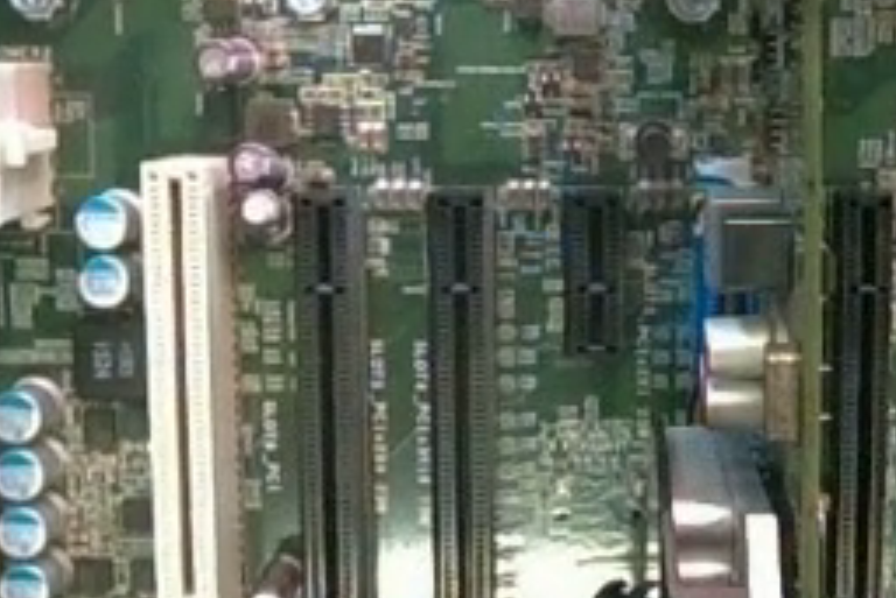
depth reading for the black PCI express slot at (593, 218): 21.3 cm
